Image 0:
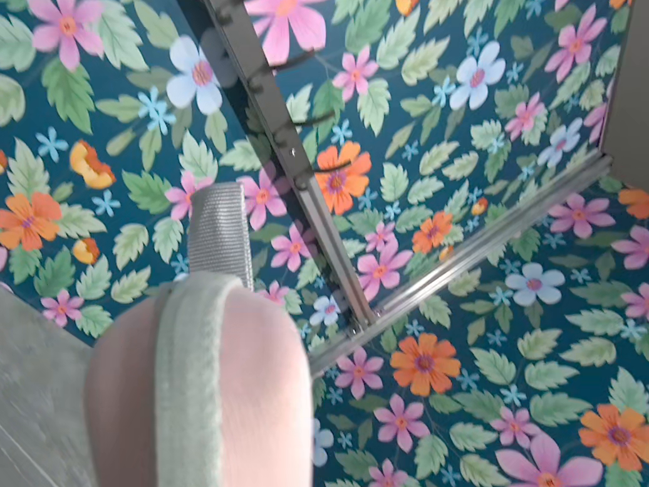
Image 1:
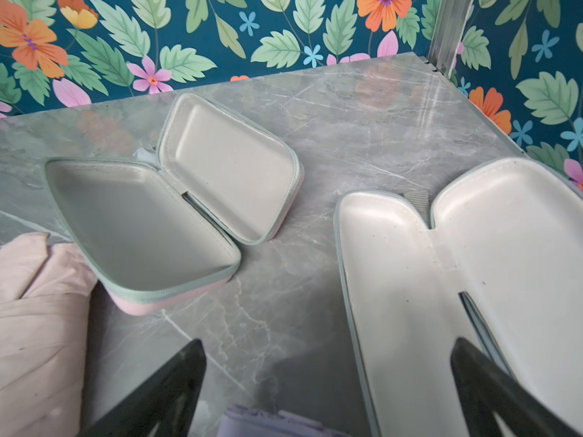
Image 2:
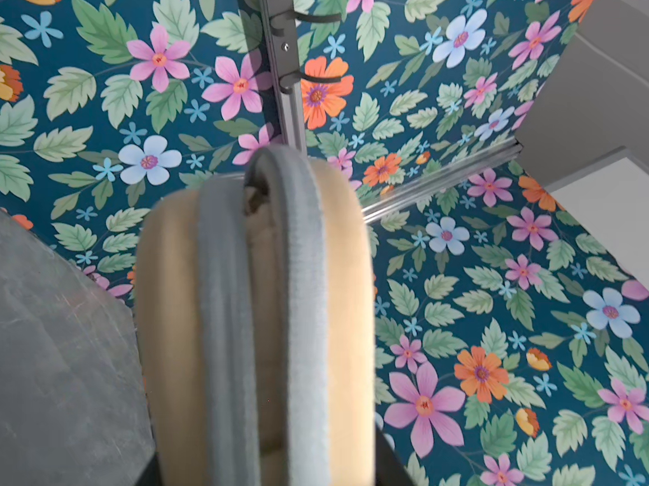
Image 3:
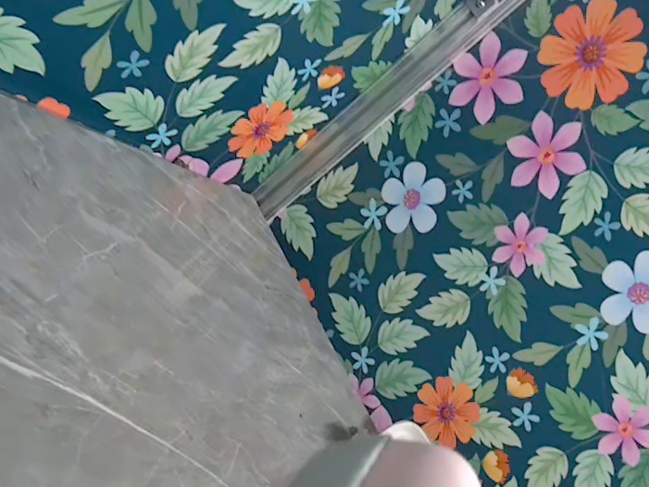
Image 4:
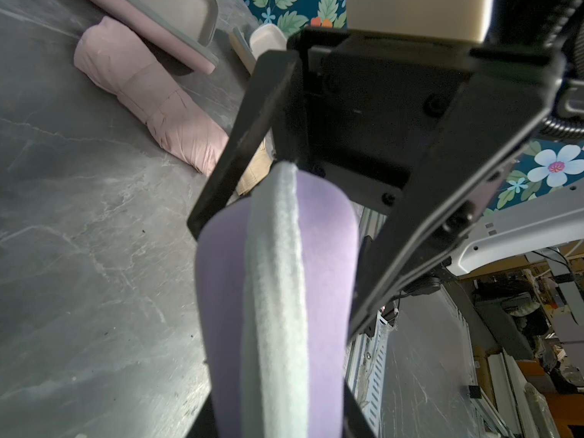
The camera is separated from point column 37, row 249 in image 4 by 0.180 m.
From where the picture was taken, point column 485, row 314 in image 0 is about 0.896 m away.
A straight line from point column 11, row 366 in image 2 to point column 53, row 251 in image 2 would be 0.195 m long.
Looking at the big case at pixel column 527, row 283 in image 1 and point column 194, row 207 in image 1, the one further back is point column 194, row 207 in image 1.
